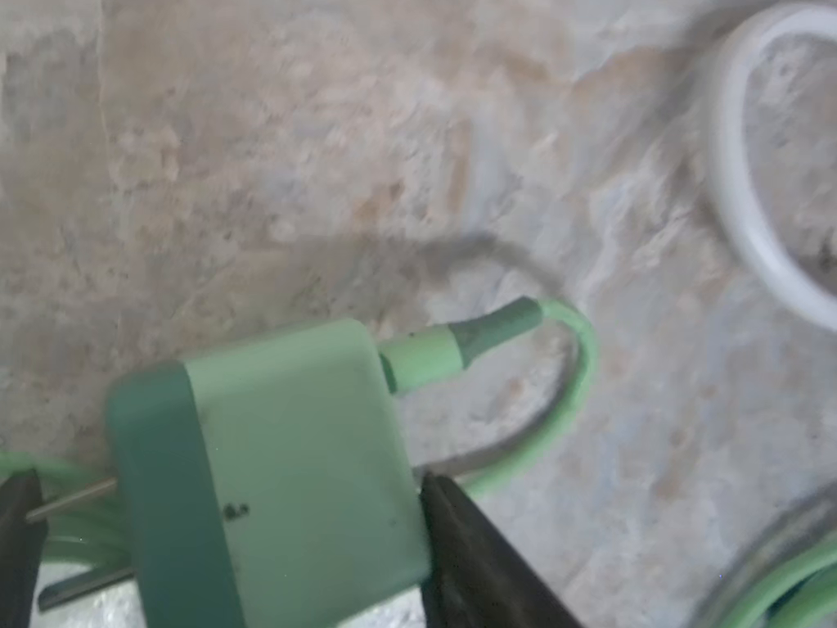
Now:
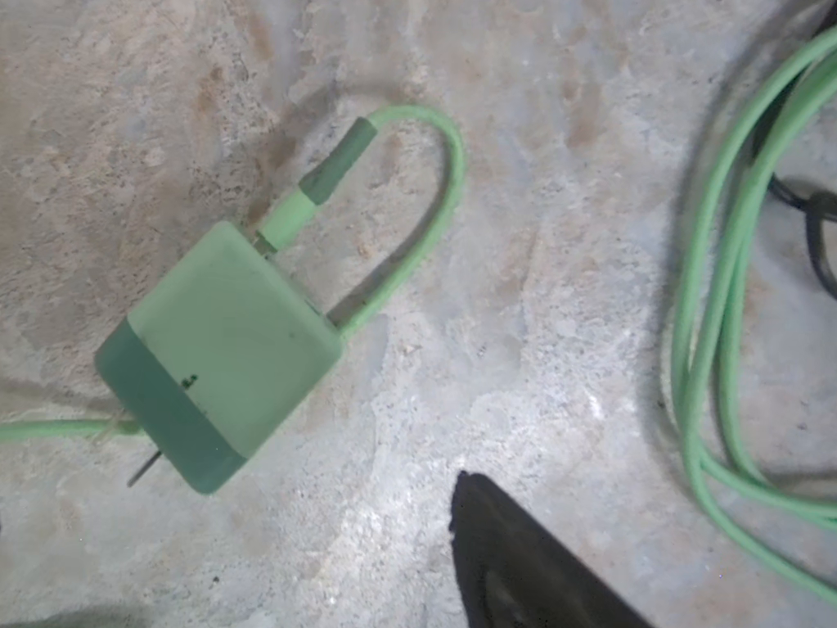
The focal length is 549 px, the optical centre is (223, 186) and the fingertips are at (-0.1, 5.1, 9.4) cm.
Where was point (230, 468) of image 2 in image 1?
out of view
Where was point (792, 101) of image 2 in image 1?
[831, 577]
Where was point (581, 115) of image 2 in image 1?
[675, 469]
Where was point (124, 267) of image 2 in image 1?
[171, 334]
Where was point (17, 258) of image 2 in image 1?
[46, 234]
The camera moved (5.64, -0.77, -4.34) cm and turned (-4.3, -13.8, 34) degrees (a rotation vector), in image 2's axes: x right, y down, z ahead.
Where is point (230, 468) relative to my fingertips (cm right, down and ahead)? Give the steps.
In image 1: out of view, so can't triangulate
Estimated depth ≈ 12.4 cm
Right of the camera ≈ 0.2 cm
Down from the camera ≈ 5.9 cm
From the fingertips = (right, down, depth) - fingertips = (0.2, 5.9, 12.4) - (-0.1, 5.1, 9.4) = (0.3, 0.8, 3.0) cm
Would closing now pinch that exact spot? no
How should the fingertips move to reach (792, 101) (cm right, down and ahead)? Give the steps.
In image 1: (831, 577)
Lens distortion: small
Corrected for the turn = (831, 577) rotated by (4.3, 13.8, -34) degrees = (1397, 66)
Parallax in x = 1397 - 792 = 605 px
Pixels from centre = 1397 - 223 = 1174 px
Depth = (focal length · move right - pixels from centre · move ahead) / parallax = (549 · 5.64 - 1174 · (-4.34)) / 605 = (3096.36 - (-5095.16)) / 605 = 8191.52 / 605 = 13.5 cm
Right of the camera = (x - centre x) · depth / focal length = (792 - 223) · 13.5 / 549 = 14.0 cm
Down from the camera = (y - centre y) · depth / focal length = (101 - 186) · 13.5 / 549 = -2.1 cm
From the fingertips = (right, down, depth) - fingertips = (14.0, -2.1, 13.5) - (-0.1, 5.1, 9.4) = (14.1, -7.2, 4.1) cm
Would closing now pinch that exact spot? no
